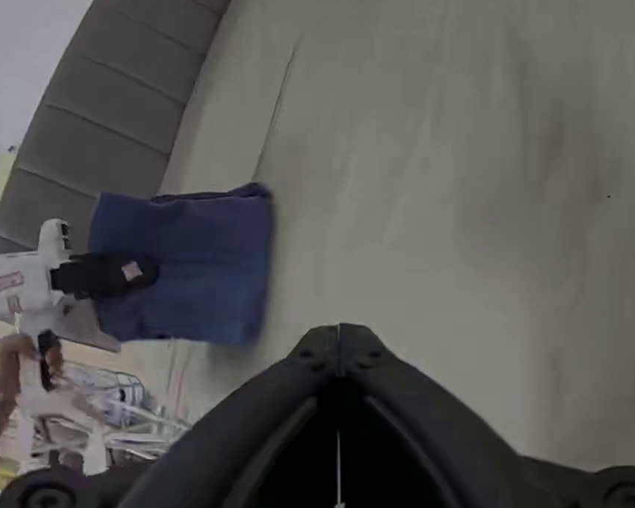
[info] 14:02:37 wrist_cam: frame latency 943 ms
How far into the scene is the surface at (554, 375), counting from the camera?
7.9 in

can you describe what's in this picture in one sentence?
a black gripper points over a pale, slightly wrinkled surface, with a folded blue cloth on the left next to a white and black device, a grey padded panel behind it, and a hand near some clutter at the lower left.

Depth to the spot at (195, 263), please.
19.4 in

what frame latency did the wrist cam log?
the wrist cam logged a frame latency of 943 ms.

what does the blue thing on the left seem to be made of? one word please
fabric

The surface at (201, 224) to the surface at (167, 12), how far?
33.4 in

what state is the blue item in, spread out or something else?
neatly folded

